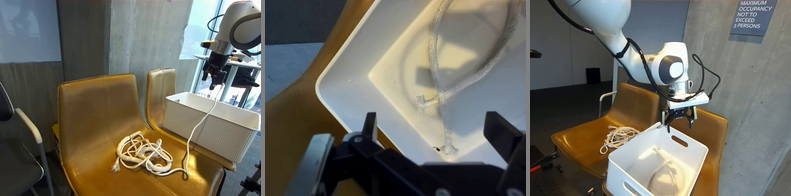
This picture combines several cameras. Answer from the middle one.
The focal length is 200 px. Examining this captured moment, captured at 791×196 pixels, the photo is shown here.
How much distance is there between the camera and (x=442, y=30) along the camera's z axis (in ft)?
1.198

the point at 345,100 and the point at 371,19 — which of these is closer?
the point at 371,19

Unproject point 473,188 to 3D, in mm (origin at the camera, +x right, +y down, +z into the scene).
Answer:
(32, 37, 81)

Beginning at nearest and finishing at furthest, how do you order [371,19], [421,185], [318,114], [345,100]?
1. [421,185]
2. [371,19]
3. [345,100]
4. [318,114]

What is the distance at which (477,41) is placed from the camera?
35.5cm

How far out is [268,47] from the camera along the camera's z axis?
0.711 metres

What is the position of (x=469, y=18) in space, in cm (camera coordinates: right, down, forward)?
(12.9, -13.9, 34.9)

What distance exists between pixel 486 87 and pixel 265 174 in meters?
0.390

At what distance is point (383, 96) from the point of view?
1.411 ft

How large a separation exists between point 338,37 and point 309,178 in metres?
0.364

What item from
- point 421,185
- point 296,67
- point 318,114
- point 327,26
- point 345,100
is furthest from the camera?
point 327,26

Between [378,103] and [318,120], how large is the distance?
12.3cm

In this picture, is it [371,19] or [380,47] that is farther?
[380,47]

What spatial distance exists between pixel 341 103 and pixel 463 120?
238 millimetres

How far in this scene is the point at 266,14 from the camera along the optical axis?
117.7 cm

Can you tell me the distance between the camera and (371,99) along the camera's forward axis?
0.405m

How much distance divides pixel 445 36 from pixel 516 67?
0.439 ft

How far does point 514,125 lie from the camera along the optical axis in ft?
1.234

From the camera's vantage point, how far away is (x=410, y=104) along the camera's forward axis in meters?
0.420

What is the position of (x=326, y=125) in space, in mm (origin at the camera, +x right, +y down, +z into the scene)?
(-139, 55, 403)

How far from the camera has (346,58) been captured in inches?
11.89

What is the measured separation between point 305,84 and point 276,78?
0.301 metres

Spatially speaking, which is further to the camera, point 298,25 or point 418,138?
point 298,25
